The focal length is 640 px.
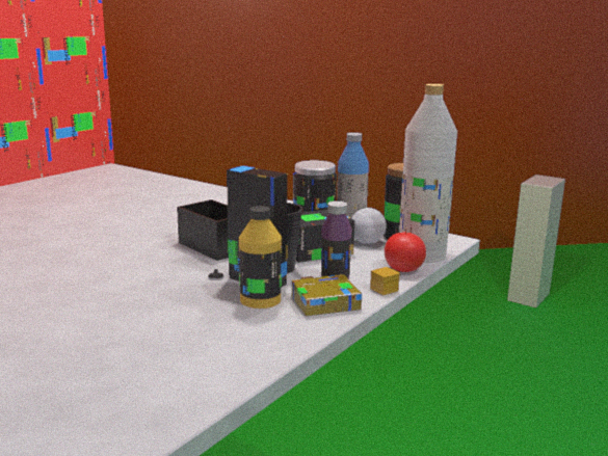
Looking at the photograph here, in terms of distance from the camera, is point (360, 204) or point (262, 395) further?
point (360, 204)

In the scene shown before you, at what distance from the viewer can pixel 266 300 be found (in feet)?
3.18

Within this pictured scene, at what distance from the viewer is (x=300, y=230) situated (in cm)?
113.8

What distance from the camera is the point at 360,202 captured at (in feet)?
4.38

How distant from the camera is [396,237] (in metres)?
1.10

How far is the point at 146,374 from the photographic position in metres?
0.79

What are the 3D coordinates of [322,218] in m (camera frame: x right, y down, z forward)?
(0.035, -0.017, 1.185)

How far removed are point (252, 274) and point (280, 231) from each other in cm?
9.6

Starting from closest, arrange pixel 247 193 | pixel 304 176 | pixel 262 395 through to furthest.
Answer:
pixel 262 395, pixel 247 193, pixel 304 176

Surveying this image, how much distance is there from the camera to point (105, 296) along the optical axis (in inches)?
39.49

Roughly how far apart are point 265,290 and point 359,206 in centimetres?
43.5

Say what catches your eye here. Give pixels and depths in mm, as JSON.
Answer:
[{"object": "bin", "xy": [204, 229], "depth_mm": 1169}, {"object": "ball", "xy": [369, 225], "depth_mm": 1217}, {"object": "cube", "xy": [385, 280], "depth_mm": 1017}, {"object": "bottle", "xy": [352, 176], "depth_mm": 1315}]

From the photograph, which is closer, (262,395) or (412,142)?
(262,395)

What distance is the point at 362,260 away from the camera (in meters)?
1.17

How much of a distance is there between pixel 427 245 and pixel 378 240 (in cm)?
12.2

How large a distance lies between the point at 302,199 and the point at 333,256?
0.925 feet

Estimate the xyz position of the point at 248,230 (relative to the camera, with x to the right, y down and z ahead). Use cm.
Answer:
(-8.2, 0.3, 95.0)

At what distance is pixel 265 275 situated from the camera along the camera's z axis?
0.95m
